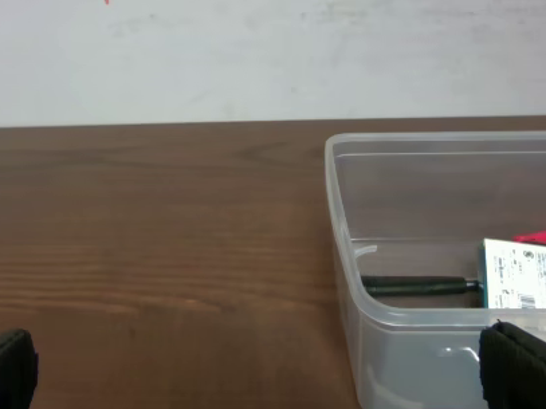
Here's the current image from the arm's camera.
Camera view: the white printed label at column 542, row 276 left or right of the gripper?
Right, I think.

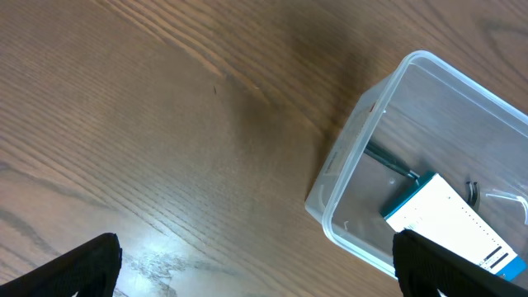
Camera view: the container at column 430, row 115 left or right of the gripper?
Right, I think.

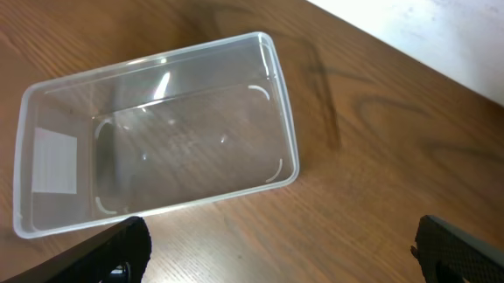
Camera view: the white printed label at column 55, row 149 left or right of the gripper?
Left, I think.

